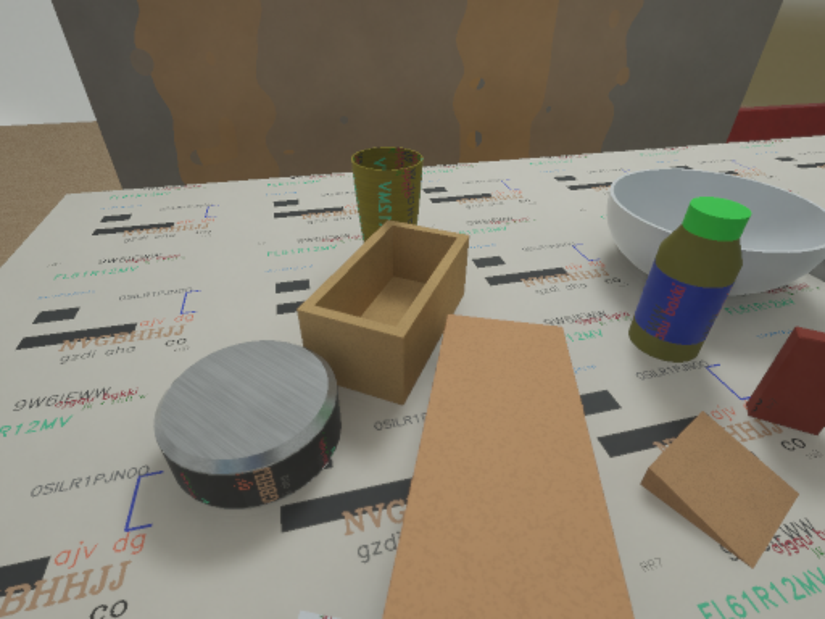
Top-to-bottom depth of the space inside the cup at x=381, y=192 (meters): 0.082
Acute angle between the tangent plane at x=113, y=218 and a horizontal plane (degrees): 0
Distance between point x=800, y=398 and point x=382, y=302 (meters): 0.247
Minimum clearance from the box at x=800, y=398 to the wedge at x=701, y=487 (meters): 0.032
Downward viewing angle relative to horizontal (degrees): 36
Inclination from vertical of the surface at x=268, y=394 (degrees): 90
